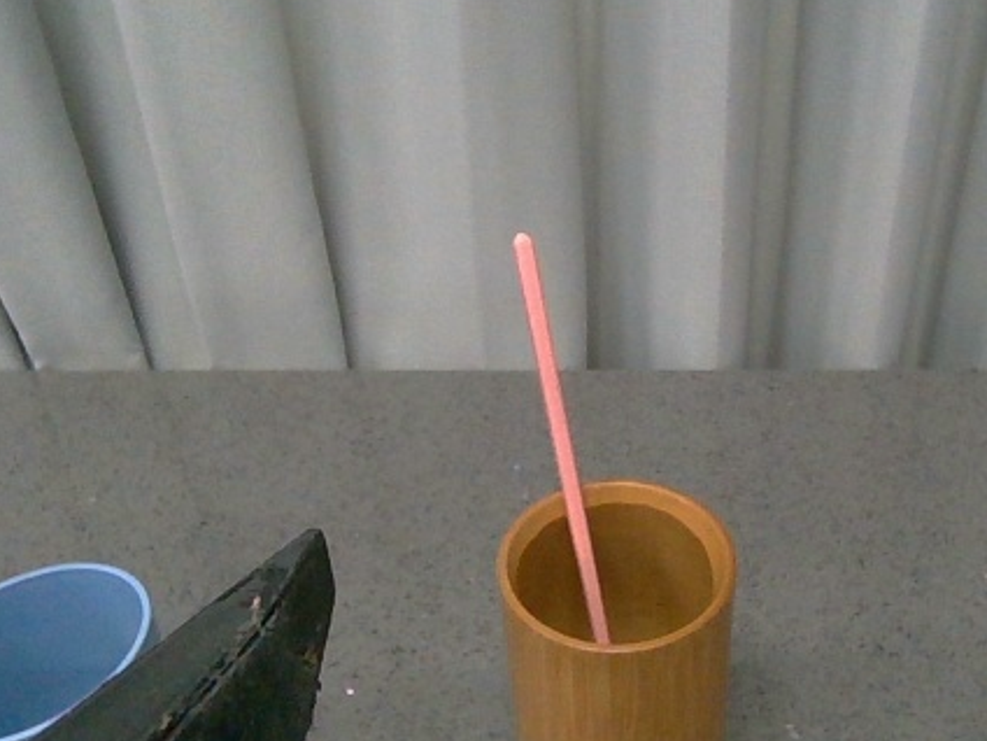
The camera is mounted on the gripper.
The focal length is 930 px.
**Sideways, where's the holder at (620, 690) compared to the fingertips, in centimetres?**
0.9cm left

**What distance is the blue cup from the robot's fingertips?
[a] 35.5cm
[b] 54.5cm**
[a]

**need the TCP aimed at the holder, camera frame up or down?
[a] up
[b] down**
[b]

